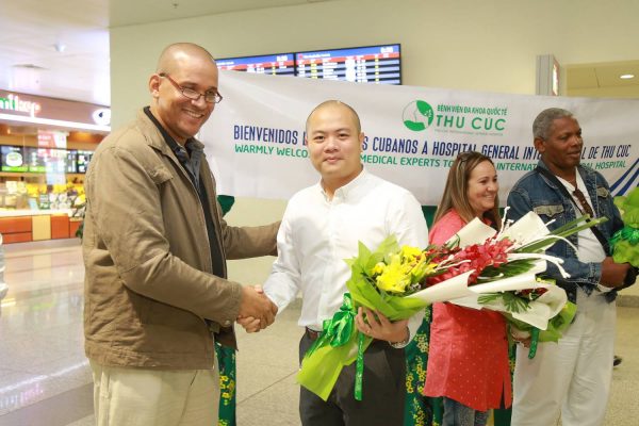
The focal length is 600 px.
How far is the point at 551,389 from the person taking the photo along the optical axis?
2580 mm

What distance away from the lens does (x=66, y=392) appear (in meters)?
3.98

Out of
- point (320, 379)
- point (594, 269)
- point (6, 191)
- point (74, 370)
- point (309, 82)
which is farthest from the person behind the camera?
point (6, 191)

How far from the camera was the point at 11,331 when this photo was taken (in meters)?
5.59

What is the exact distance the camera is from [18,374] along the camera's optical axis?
4344mm

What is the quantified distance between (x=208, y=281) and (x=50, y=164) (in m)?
16.1

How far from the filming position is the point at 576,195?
8.50 ft

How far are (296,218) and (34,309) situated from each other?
566cm

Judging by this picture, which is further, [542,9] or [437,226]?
[542,9]

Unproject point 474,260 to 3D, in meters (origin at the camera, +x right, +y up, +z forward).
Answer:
(0.41, -0.13, 1.60)

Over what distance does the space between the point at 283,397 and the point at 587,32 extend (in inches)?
163

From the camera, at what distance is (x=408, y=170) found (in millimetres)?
3320

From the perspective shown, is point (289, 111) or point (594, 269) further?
point (289, 111)

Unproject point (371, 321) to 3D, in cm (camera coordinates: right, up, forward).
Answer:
(14, -28, 157)

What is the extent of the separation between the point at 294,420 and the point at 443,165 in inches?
68.1

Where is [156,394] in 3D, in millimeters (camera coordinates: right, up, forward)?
(-476, -529, 1740)

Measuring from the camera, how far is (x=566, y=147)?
8.40ft

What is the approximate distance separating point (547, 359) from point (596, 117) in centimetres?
155

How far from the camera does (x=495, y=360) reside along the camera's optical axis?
2393 millimetres

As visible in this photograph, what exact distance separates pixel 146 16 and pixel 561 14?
14.5 ft

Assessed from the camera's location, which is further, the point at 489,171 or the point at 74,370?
the point at 74,370

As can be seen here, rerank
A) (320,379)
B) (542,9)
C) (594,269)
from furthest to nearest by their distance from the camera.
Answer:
(542,9), (594,269), (320,379)

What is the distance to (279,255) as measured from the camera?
2.06 m
